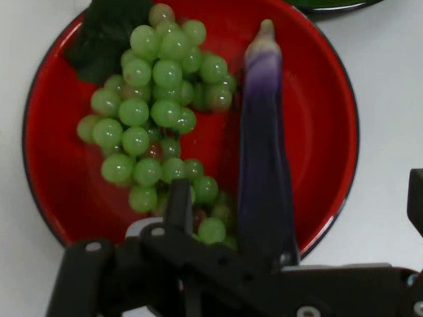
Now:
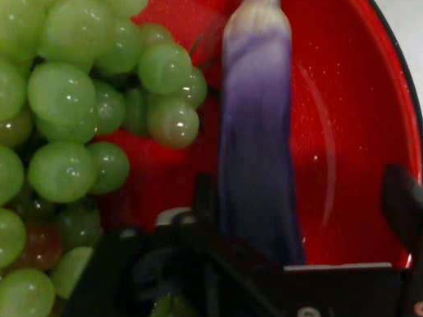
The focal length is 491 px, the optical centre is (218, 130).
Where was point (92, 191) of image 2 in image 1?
[178, 129]
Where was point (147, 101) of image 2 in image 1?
[204, 88]
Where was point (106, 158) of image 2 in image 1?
[184, 113]
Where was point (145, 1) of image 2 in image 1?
[204, 37]
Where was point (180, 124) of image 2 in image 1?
[222, 97]
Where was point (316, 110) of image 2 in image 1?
[300, 99]
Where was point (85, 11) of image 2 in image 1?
[178, 37]
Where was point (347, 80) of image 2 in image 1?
[316, 80]
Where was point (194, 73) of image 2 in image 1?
[229, 75]
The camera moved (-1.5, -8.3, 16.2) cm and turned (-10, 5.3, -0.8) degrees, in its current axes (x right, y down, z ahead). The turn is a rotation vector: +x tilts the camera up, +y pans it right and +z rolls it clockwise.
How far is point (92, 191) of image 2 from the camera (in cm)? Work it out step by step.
In image 1: (178, 129)
Lens distortion: small
With the camera's turn undone = (178, 129) rotated by (10, -5.3, 0.8) degrees = (131, 41)
Parallax in y = 41 - 191 = -150 px
Pixels from centre = 41 - 130 = -89 px
Depth = (focal length * move down - pixels from centre * move ahead) / parallax = (491 * (-8.3) - (-89) * 16.2) / (-150) = (-4075.3 - (-1441.8)) / (-150) = -2633.5 / (-150) = 17.6 cm
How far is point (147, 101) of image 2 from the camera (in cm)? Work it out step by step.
In image 1: (204, 88)
Lens distortion: small
With the camera's turn undone = (204, 88) rotated by (10, -5.3, 0.8) degrees = (158, -2)
Parallax in y = -2 - 101 = -103 px
Pixels from centre = -2 - 130 = -132 px
Depth = (focal length * move down - pixels from centre * move ahead) / parallax = (491 * (-8.3) - (-132) * 16.2) / (-103) = (-4075.3 - (-2138.4)) / (-103) = -1936.9 / (-103) = 18.8 cm
